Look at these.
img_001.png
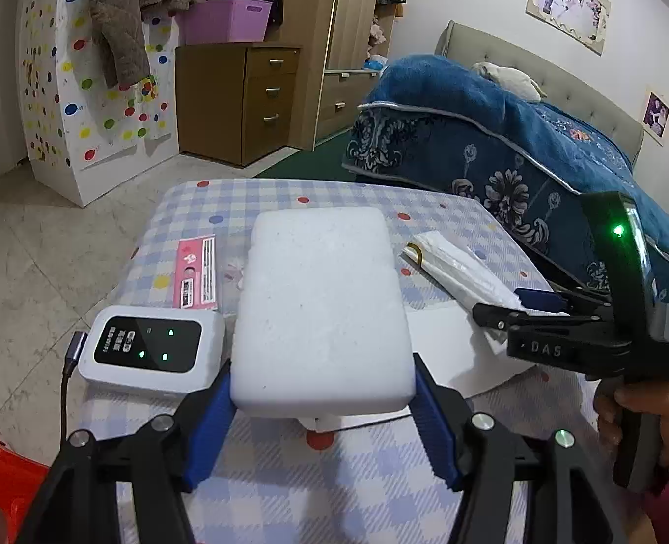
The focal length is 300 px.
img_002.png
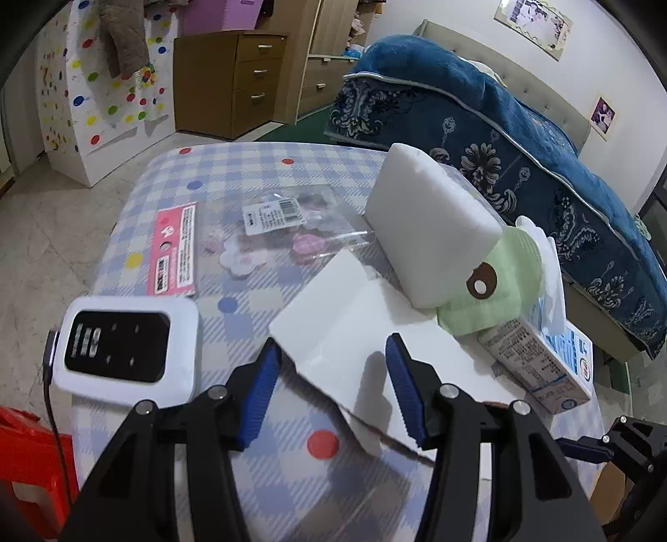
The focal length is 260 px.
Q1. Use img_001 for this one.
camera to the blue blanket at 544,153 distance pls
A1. 40.6 cm.

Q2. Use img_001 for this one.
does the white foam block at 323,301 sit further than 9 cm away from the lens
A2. Yes.

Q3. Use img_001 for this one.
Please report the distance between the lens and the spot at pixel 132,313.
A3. 16.5 cm.

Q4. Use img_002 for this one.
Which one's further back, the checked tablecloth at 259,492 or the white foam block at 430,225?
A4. The white foam block.

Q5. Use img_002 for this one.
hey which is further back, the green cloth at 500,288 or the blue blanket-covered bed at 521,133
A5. The blue blanket-covered bed.

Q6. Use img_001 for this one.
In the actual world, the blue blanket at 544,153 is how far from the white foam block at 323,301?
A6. 52.0 cm.

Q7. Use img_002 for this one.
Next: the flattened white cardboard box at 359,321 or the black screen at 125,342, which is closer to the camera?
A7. The black screen.

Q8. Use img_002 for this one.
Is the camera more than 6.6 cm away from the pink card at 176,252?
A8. Yes.

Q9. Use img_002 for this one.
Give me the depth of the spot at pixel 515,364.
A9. 14.0 cm.

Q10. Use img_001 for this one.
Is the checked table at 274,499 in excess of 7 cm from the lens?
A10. Yes.

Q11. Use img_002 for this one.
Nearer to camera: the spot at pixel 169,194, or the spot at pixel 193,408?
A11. The spot at pixel 193,408.

